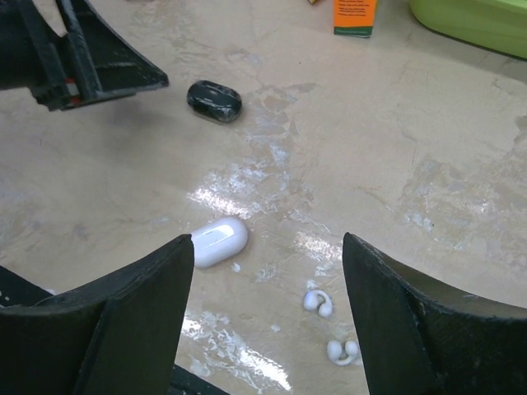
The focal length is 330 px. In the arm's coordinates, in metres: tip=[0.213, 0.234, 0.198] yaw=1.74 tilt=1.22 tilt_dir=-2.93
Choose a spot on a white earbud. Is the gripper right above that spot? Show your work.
White earbud: pixel (315, 298)
Going straight down, the gripper lands at: (291, 282)
Offset right in the image ≈ 0.024 m
Offset up in the image ≈ -0.016 m
Image right, in the arm's axes = (cos(yaw), sin(yaw)) = (cos(1.74), sin(1.74)) = (-0.168, 0.986)
Image up, in the arm's axes = (-sin(yaw), cos(yaw)) = (-0.986, -0.168)
Move = offset right · image right + offset up · image up = 0.024 · (-0.168, 0.986) + (-0.016) · (-0.986, -0.168) = (0.012, 0.026) m
Goal = tip + move = (0.213, 0.234) + (0.012, 0.026) = (0.225, 0.260) m
Distance to move = √(0.012² + 0.026²) = 0.029 m
Lined up (within 0.02 m)? 0.029 ≥ 0.02, so no
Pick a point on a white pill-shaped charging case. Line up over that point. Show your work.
White pill-shaped charging case: pixel (220, 239)
Going straight down, the gripper lands at: (291, 282)
Offset right in the image ≈ -0.066 m
Offset up in the image ≈ 0.039 m
Image right, in the arm's axes = (cos(yaw), sin(yaw)) = (cos(1.74), sin(1.74)) = (-0.168, 0.986)
Image up, in the arm's axes = (-sin(yaw), cos(yaw)) = (-0.986, -0.168)
Move = offset right · image right + offset up · image up = -0.066 · (-0.168, 0.986) + 0.039 · (-0.986, -0.168) = (-0.027, -0.072) m
Goal = tip + move = (0.213, 0.234) + (-0.027, -0.072) = (0.186, 0.162) m
Distance to move = √((-0.027)² + (-0.072)²) = 0.077 m
Already lined up (within 0.02 m)? 0.077 ≥ 0.02, so no
